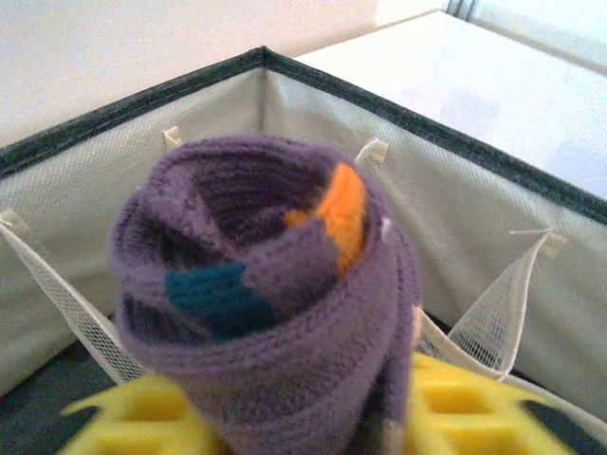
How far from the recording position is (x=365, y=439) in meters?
0.06

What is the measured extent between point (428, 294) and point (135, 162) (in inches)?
6.13

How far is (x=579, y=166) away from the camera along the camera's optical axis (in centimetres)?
31.8

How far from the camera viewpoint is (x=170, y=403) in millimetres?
69

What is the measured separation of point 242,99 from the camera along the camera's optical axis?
0.601ft

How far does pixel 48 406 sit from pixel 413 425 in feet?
0.54

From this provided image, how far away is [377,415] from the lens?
0.208 ft

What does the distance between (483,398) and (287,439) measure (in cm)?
3.9

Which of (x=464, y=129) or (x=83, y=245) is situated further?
(x=464, y=129)

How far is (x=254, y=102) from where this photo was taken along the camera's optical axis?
0.626 feet

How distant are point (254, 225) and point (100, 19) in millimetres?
274

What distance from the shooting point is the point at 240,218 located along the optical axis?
86mm

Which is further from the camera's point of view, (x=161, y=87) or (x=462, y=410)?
(x=161, y=87)

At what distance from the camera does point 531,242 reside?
0.14 metres

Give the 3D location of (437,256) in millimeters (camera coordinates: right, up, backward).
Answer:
(65, -14, -180)

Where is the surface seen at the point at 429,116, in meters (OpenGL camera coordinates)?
(0.117, 0.104, -0.348)

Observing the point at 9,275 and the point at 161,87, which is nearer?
the point at 9,275

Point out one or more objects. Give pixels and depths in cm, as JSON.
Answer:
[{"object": "dark-rimmed divided box", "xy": [456, 191], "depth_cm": 15.5}, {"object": "rolled purple ribbed sock", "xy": [274, 302], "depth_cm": 5.3}, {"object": "white table", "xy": [493, 76], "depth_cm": 41.9}]
